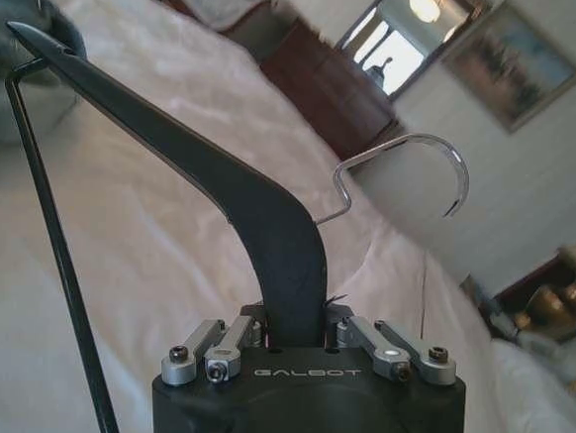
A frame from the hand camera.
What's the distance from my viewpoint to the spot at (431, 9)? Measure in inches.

Close to 123.2 in.

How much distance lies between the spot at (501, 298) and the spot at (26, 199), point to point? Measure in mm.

About 3477 mm, straight-line.

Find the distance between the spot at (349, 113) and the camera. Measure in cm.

Maybe 302.7 cm.

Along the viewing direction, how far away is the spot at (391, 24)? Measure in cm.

I'd estimate 324.8 cm.

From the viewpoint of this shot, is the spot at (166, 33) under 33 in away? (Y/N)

N

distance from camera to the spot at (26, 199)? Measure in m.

It's roughly 0.390 m from the lens.

